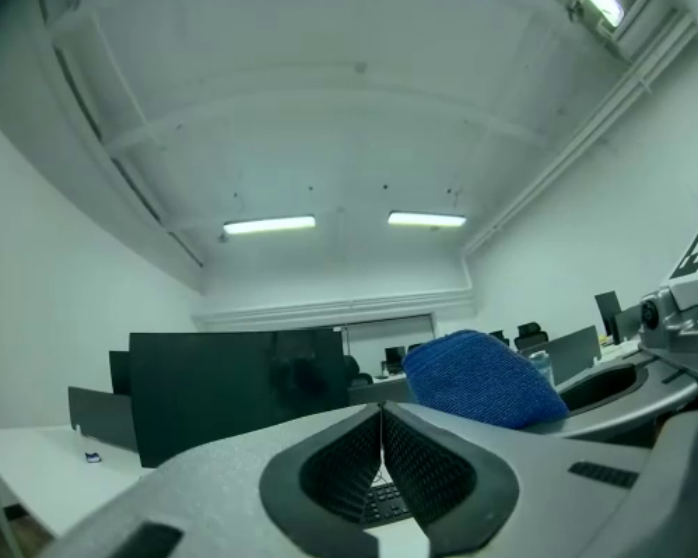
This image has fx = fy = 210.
Give me the range from the camera to point (x=458, y=230). Roughly is fine.
Answer:
Roughly 379 cm.
I want to know how far point (x=265, y=288) is from the camera. Roughly is fine.
Answer:
Depth: 378 cm.
I need to know: is point (x=358, y=148) nearer the camera than point (x=200, y=225) is?
Answer:
Yes.
point (x=535, y=199) further than 490 cm from cam
Answer:
No.
Estimate the distance that separates point (x=458, y=230) and point (x=535, y=199). Roughly is fine.
Answer:
Roughly 156 cm.
From this vantage point, how far off is point (x=495, y=288)? Roughly is fine.
Answer:
Estimated at 317 cm.
